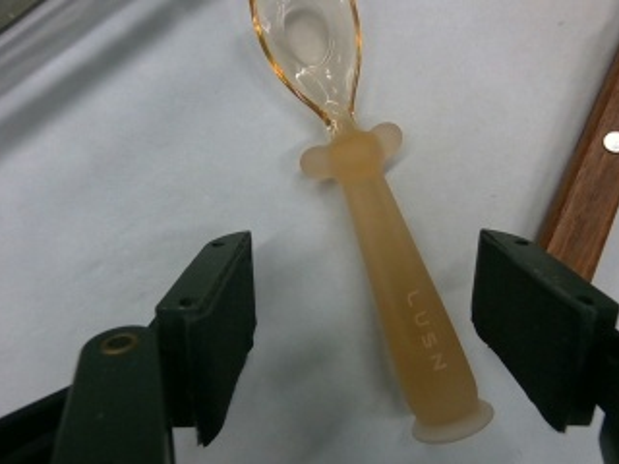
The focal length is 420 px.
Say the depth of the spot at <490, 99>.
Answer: 12.0 cm, roughly.
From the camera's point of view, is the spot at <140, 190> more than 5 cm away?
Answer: Yes.
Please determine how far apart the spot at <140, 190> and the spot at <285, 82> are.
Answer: Close to 4.9 cm.
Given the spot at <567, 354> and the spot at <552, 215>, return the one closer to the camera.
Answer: Looks like the spot at <567, 354>.
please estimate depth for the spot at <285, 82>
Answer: Roughly 11.6 cm from the viewpoint.
